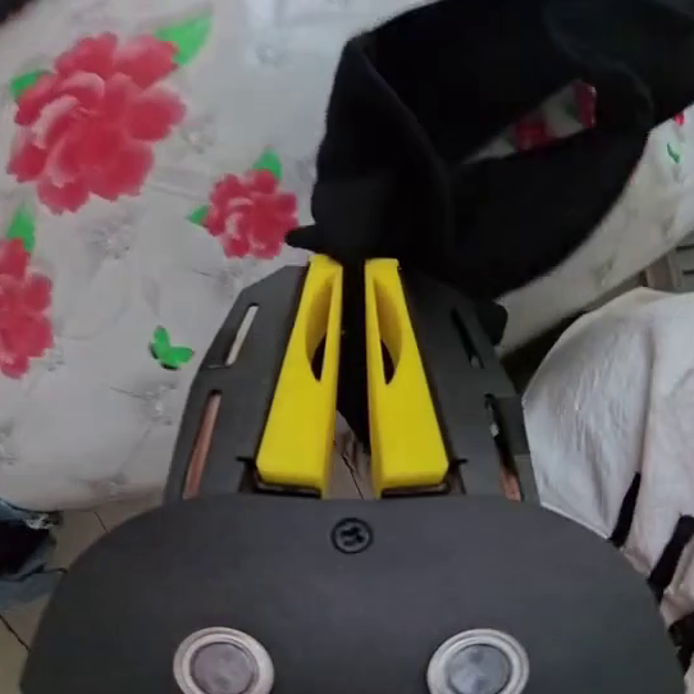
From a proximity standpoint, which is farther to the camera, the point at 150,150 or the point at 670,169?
the point at 670,169

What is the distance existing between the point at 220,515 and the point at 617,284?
1.748 feet

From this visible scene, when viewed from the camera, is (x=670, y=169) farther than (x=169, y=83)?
Yes

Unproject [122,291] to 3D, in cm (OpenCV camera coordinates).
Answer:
(-20.2, -4.0, 28.5)

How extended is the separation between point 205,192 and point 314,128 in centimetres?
12.2

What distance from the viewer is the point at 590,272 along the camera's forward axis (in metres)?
0.380

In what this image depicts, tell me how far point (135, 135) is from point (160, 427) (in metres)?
0.273

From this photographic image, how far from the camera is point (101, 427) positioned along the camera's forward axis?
29.2cm

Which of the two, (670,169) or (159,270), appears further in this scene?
(670,169)

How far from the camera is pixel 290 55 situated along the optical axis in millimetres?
287

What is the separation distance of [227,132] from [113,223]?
138mm

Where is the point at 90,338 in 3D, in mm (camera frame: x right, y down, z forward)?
(-233, 5, 284)

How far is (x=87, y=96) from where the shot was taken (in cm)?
25.3

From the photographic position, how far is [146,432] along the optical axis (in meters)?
0.299

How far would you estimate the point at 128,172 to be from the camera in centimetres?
27.3

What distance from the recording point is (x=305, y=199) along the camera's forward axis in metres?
0.301

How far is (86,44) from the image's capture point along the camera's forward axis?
0.792 feet

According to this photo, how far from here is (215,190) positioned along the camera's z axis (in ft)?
0.952

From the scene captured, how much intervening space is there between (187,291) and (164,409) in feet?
0.348

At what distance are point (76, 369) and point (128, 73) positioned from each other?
0.987 feet

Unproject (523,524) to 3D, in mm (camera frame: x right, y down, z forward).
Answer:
(29, 32, 56)
